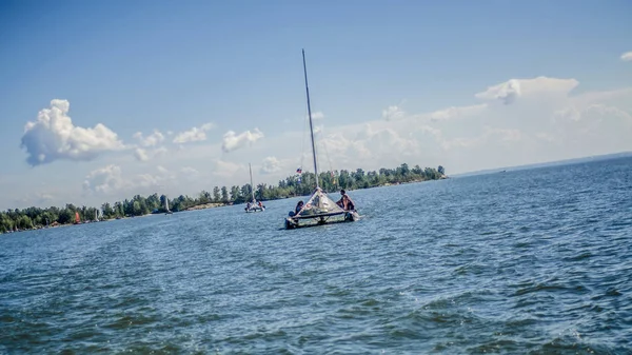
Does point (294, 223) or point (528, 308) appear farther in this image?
point (294, 223)

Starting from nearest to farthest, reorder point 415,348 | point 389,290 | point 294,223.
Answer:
1. point 415,348
2. point 389,290
3. point 294,223

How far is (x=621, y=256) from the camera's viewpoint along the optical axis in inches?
760

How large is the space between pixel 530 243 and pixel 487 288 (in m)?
9.97

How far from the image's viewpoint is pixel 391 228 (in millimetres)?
43156

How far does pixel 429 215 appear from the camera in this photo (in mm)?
53906

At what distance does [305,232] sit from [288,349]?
35209 millimetres

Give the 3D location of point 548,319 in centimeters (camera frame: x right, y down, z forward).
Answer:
(602, 368, 1277)

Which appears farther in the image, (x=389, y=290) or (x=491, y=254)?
(x=491, y=254)

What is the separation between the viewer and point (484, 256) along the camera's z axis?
23125 millimetres

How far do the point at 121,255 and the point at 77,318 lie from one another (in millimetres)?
28446

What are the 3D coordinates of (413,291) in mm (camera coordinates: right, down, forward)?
(3439, 4015, 17406)

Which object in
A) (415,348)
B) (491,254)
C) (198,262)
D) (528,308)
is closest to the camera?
(415,348)

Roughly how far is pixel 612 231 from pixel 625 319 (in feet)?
54.2

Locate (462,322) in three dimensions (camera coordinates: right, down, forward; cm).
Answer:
(394, 389, 1321)

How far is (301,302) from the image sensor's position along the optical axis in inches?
690

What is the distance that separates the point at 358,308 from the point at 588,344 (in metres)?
6.83

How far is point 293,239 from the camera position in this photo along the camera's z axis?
4169 cm

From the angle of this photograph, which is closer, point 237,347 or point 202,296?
point 237,347

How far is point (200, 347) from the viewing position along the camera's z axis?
44.6 feet

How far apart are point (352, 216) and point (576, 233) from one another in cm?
2857

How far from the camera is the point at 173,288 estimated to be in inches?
938

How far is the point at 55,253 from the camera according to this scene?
6109cm
